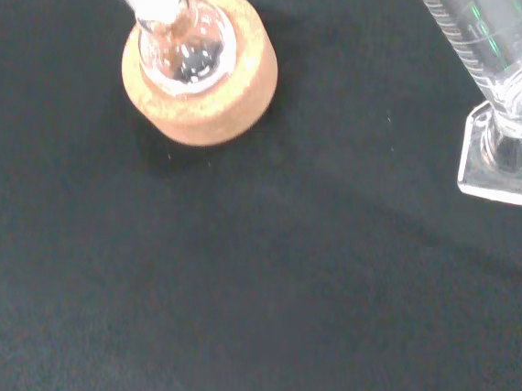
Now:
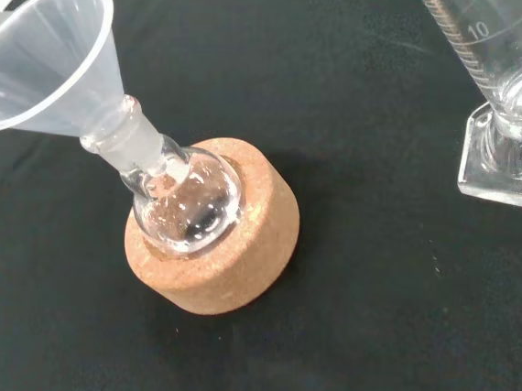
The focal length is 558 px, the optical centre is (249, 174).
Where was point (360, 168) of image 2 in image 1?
[333, 28]
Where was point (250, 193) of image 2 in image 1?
[245, 45]
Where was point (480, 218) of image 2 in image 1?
[427, 82]
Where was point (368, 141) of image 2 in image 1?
[341, 4]
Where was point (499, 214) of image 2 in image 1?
[442, 80]
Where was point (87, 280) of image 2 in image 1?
[72, 107]
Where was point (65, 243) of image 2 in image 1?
[42, 69]
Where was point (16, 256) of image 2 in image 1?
out of view
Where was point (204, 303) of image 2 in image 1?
[199, 136]
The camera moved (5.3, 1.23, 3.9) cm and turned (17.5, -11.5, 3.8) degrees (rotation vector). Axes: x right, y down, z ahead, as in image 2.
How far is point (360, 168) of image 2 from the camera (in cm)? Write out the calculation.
Same point in image 1: (333, 28)
Lens distortion: small
Corrected for the turn = (333, 28) rotated by (-17.5, 11.5, -3.8) degrees = (444, 190)
Shift in x = 444 - 360 = 84 px
Pixels from centre = 444 - 249 = 195 px
Depth = (focal length * move right - pixels from centre * move ahead) / shift = (558 * 5.3 - 195 * 3.9) / 84 = (2957.4 - 760.5) / 84 = 2196.9 / 84 = 26.2 cm
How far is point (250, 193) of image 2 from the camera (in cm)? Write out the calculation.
Same point in image 1: (245, 45)
Lens distortion: small
Corrected for the turn = (245, 45) rotated by (-17.5, 11.5, -3.8) degrees = (355, 214)
Shift in x = 355 - 250 = 105 px
Pixels from centre = 355 - 249 = 106 px
Depth = (focal length * move right - pixels from centre * move ahead) / shift = (558 * 5.3 - 106 * 3.9) / 105 = (2957.4 - 413.4) / 105 = 2544 / 105 = 24.2 cm
